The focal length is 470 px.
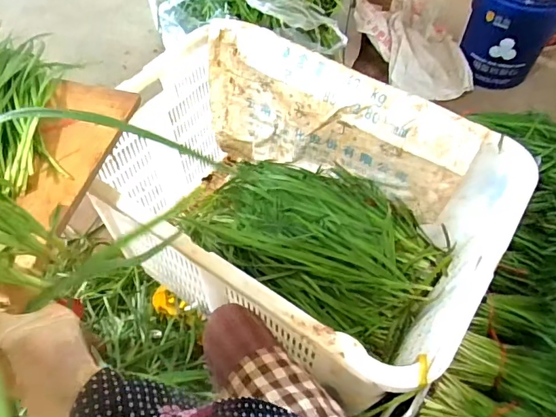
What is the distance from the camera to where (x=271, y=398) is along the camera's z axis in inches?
21.81

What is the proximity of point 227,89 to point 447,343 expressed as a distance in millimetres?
697

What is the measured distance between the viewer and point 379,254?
2.966 feet

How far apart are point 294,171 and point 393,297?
1.234 ft

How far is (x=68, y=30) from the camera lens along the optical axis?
1.807 meters

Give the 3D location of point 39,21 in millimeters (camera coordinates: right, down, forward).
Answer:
(-980, -767, 1853)

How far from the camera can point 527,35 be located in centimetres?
146.7

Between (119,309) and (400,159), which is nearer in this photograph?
(400,159)

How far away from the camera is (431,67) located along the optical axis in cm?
166.0

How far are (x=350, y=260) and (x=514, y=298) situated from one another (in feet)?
1.235

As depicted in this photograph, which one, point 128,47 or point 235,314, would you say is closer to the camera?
point 235,314

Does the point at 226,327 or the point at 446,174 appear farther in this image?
the point at 446,174

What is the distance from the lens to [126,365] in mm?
765

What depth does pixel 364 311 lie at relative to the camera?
2.631ft

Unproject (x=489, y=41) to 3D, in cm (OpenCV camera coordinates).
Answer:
(68.1, -53.7, 154.3)

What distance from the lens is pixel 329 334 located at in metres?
0.568

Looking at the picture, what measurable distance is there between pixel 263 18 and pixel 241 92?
15.82 inches

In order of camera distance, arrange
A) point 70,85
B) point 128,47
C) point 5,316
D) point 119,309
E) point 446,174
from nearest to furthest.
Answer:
point 5,316, point 70,85, point 446,174, point 119,309, point 128,47

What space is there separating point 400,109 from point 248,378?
20.07 inches

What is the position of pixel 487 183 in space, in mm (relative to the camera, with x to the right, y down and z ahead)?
(352, -43, 805)

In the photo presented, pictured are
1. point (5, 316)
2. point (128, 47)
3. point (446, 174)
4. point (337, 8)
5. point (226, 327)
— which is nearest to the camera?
point (5, 316)

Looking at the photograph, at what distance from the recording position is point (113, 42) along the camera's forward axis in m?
1.808

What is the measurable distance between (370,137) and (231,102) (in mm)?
343
